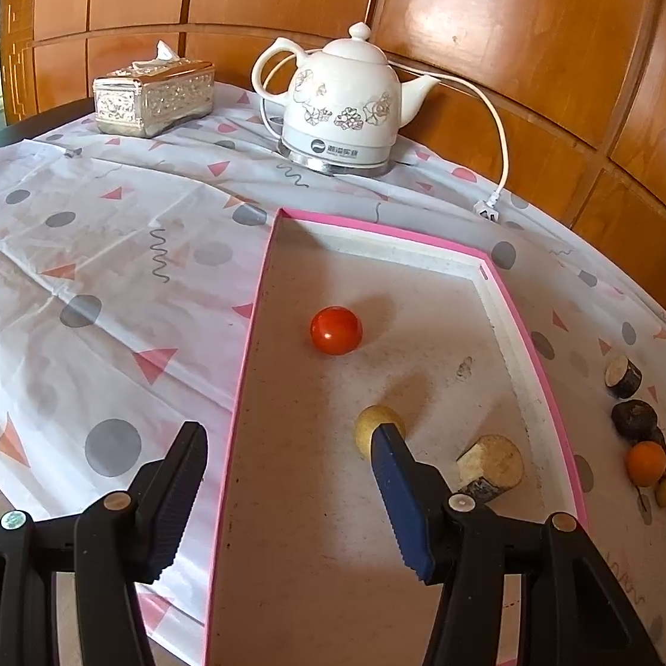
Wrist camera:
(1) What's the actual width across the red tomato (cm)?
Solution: I'd put it at 3.0 centimetres.
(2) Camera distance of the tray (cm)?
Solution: Around 12.5 centimetres.
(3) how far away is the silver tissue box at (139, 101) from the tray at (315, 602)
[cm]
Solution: Approximately 54.6 centimetres.
